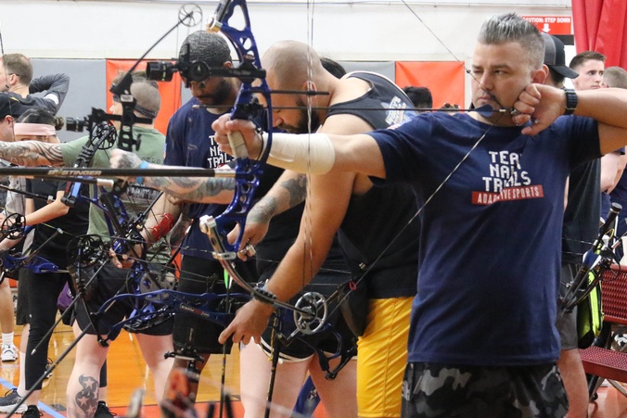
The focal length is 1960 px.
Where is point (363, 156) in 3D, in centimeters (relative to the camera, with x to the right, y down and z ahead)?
(10, -10, 379)

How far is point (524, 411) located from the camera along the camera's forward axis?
385cm

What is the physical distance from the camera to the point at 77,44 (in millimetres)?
13350

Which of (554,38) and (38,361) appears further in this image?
(38,361)

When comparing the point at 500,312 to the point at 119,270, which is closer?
the point at 500,312

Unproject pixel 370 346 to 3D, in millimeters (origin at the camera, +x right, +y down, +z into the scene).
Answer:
(139, 335, 4799)

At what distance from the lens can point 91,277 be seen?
247 inches

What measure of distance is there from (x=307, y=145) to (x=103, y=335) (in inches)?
113

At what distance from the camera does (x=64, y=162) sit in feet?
16.3

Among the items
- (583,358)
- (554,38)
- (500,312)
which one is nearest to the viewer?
(500,312)

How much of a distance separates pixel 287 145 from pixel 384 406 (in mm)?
1169

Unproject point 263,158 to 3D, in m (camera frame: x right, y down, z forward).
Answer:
(-0.09, -0.10, 3.68)

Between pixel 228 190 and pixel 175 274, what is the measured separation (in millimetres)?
1393

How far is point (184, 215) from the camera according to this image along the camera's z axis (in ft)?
17.9

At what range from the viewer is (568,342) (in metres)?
6.54

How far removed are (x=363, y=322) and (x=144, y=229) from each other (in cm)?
82

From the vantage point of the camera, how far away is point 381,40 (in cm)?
732

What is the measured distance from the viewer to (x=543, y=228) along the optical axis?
13.0ft

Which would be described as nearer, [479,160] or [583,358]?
[479,160]

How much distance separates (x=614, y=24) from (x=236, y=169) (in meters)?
10.6

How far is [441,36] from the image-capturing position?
5.90m

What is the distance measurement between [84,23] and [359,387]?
8.75 m

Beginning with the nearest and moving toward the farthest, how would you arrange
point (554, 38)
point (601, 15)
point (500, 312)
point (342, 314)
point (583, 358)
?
point (500, 312)
point (342, 314)
point (554, 38)
point (583, 358)
point (601, 15)
